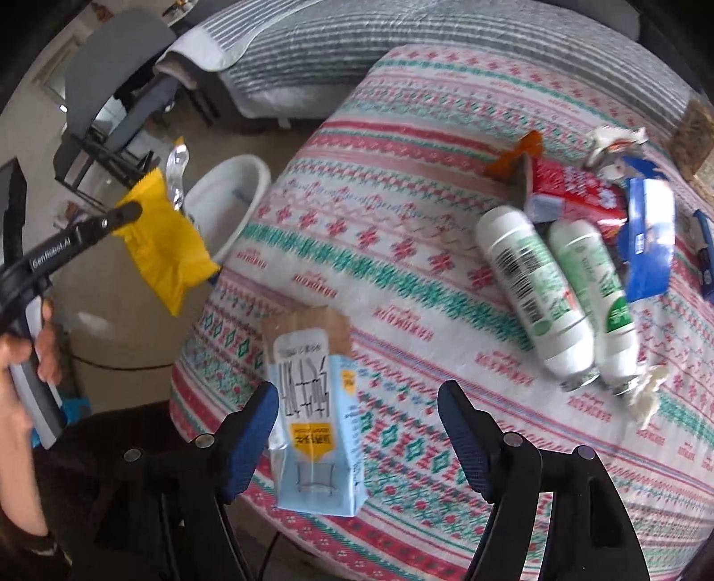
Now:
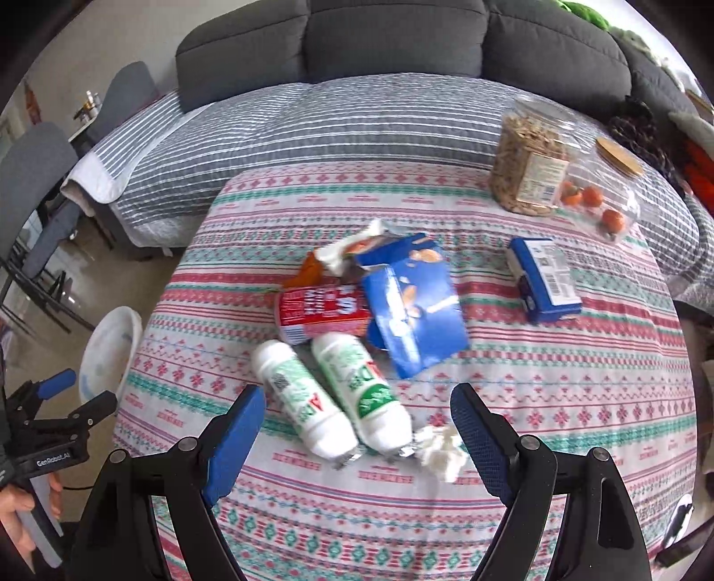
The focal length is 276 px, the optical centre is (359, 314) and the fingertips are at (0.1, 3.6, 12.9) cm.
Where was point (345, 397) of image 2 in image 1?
[594, 302]
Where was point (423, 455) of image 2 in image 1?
[633, 392]
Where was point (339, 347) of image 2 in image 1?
[593, 241]
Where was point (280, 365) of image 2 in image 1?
[526, 239]
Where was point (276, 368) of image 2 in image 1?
[523, 242]
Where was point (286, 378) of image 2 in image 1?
[537, 257]
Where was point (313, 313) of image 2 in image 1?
[574, 192]
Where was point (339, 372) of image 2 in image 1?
[593, 270]
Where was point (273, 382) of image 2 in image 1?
[516, 258]
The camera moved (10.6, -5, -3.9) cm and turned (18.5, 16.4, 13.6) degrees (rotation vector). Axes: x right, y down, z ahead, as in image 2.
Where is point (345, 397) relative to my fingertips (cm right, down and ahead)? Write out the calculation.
Same point in image 1: (594, 302)
Lens distortion: too large to triangulate
Estimated depth: about 18.7 cm
Right of the camera: about -0.9 cm
Down from the camera: about 5.8 cm
From the fingertips = (right, down, depth) - fingertips = (-0.9, 5.8, 18.7) - (0.1, 3.6, 12.9) = (-1.0, 2.2, 5.8) cm
If I closed now, would that point be between the fingertips? no
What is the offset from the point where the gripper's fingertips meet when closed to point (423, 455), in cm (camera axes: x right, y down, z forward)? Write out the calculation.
Same point in image 1: (633, 392)
Lens distortion: too large to triangulate
Estimated depth: about 17.2 cm
Right of the camera: about 4.5 cm
Down from the camera: about 9.9 cm
From the fingertips = (right, down, depth) - fingertips = (4.5, 9.9, 17.2) - (0.1, 3.6, 12.9) = (4.4, 6.3, 4.3) cm
If I closed now, would that point be between the fingertips? no
